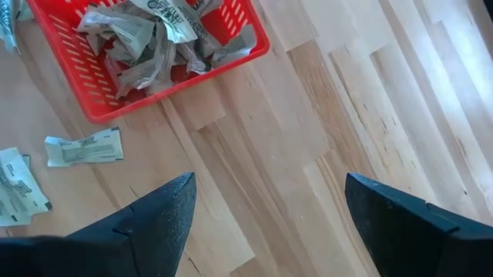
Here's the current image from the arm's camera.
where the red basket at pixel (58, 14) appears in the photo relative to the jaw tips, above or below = above
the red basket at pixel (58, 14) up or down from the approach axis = up
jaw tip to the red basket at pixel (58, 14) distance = 0.218 metres
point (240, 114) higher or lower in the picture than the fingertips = higher
